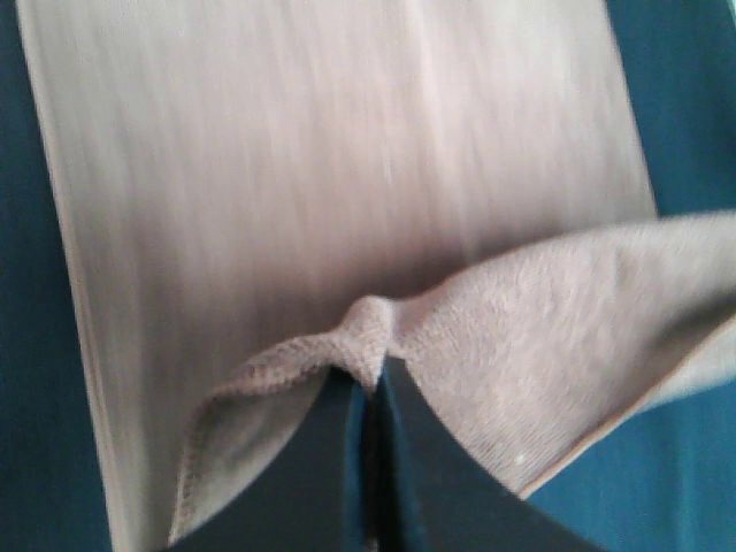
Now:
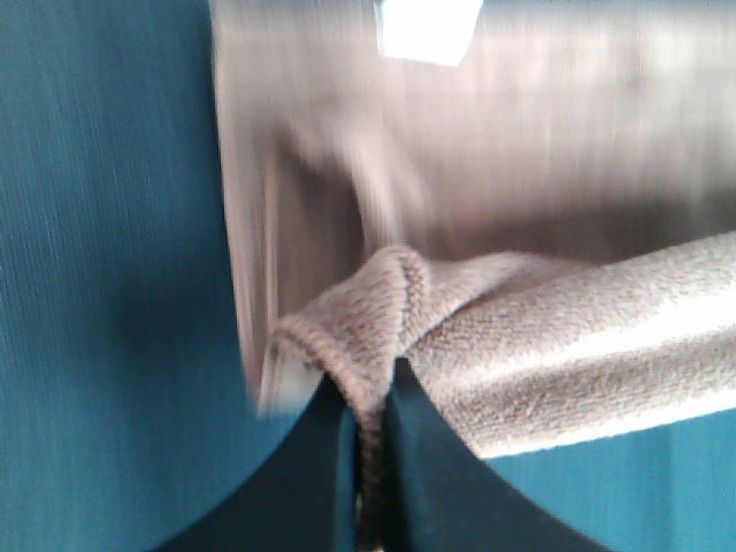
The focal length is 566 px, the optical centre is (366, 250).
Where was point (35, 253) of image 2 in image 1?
out of view
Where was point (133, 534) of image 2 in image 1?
out of view
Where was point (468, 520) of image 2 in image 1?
on the gripper
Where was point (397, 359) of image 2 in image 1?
moved
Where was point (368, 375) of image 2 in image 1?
moved
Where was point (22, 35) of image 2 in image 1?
out of view
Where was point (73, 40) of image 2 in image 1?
out of view
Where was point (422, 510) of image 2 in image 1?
on the gripper
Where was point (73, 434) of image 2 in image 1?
out of view
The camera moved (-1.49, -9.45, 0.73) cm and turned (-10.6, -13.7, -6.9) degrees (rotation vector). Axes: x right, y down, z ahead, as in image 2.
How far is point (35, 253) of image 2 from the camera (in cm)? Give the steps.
Match in image 1: out of view, so can't triangulate
Estimated depth ≈ 17.1 cm
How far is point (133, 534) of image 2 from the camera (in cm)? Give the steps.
Match in image 1: out of view, so can't triangulate
Estimated depth ≈ 18.3 cm
